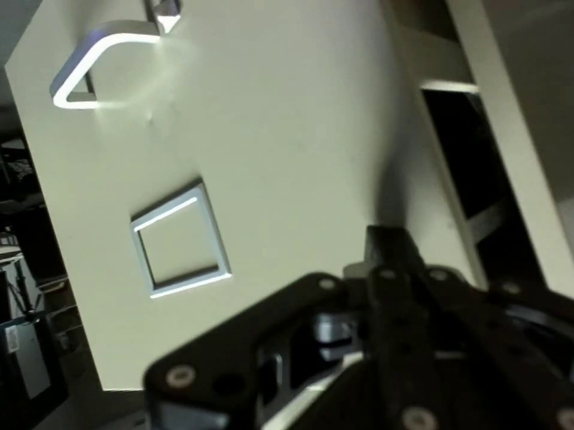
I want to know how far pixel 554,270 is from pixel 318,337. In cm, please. approx. 13.9 cm
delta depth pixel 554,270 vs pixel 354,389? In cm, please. approx. 11.4 cm
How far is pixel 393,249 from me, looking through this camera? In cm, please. approx. 14.4 cm
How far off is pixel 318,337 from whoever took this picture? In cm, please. approx. 12.2 cm
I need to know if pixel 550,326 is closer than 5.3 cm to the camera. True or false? false
